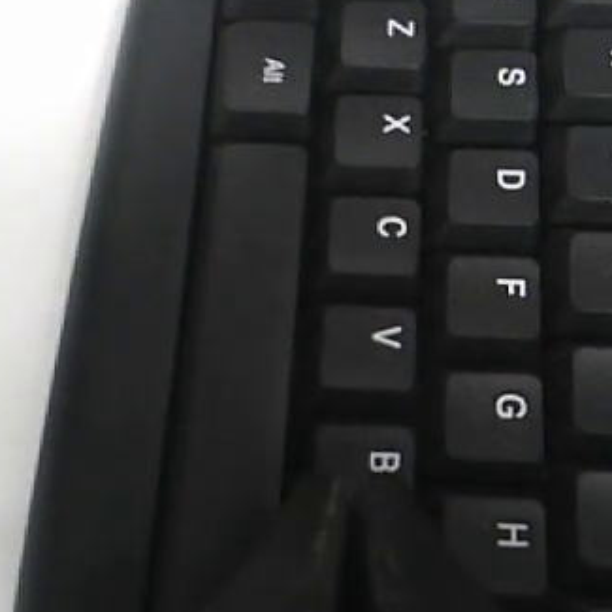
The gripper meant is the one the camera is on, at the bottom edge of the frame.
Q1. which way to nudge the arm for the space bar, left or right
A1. left

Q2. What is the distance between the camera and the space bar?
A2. 14.2 cm

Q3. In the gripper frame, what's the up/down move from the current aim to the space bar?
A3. 1.8 cm up

